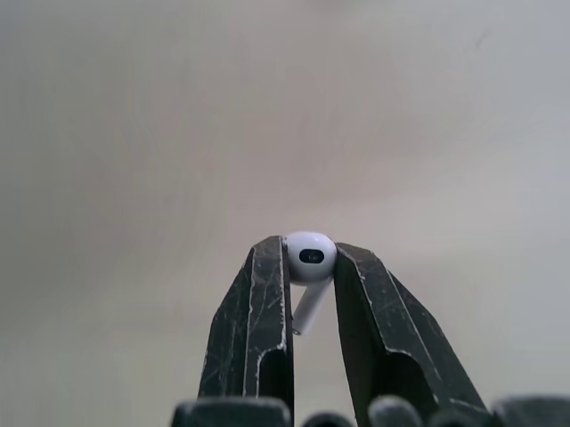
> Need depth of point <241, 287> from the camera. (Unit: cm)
~7.3 centimeters.
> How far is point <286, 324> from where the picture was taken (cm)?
~6.3 centimeters.
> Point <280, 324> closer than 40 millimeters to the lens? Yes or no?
No.
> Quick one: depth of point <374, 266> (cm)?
~8.1 centimeters.
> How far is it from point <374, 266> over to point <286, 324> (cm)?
~2.8 centimeters.
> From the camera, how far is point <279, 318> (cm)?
~6.4 centimeters.
